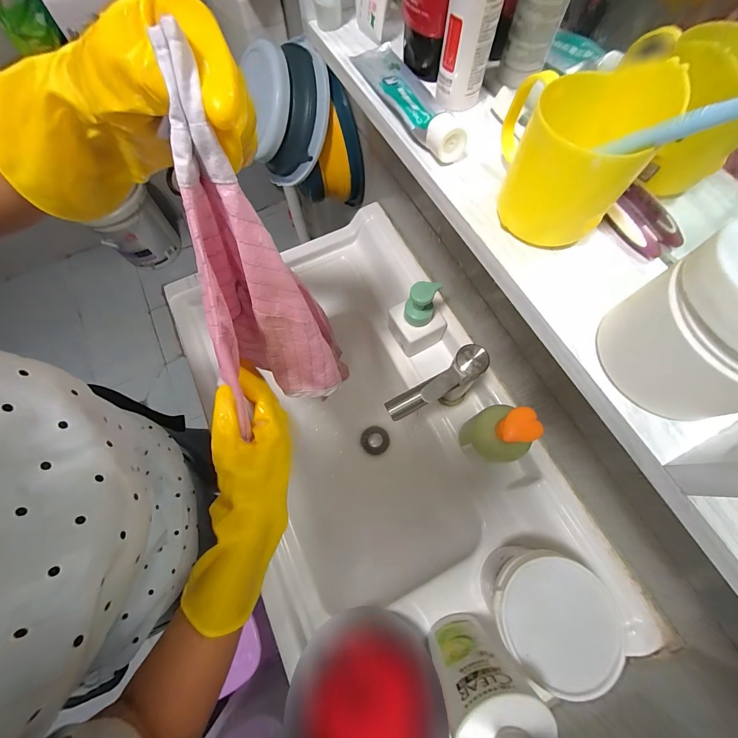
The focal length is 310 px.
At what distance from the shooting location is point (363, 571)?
1.698 feet

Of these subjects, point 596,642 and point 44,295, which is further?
point 44,295

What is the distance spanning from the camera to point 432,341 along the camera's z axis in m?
0.57

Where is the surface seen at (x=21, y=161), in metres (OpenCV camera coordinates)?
(-0.255, -0.153, 0.228)

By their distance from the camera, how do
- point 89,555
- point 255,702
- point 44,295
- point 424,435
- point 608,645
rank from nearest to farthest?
point 89,555
point 608,645
point 424,435
point 255,702
point 44,295

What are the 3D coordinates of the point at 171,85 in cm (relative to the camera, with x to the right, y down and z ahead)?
(-9.4, -13.6, 14.8)

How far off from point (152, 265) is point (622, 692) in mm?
2037

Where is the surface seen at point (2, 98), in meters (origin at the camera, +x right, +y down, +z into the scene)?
(-0.245, -0.180, 0.207)

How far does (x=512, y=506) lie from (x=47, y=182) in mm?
637

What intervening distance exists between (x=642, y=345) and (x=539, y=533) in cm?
39.0

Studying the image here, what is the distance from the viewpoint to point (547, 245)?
0.22m

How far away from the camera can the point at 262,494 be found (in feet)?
0.94

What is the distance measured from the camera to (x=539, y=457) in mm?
459

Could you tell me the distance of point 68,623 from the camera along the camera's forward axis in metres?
0.17

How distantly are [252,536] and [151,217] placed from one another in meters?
1.64

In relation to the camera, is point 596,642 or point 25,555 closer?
point 25,555

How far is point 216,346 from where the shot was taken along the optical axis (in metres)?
0.24

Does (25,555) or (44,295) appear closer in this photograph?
(25,555)

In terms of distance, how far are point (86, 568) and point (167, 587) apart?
20.2cm

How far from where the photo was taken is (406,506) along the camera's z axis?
0.58 m

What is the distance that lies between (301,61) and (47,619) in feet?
2.59

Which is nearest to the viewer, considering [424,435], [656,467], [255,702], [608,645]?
[656,467]

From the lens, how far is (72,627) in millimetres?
173
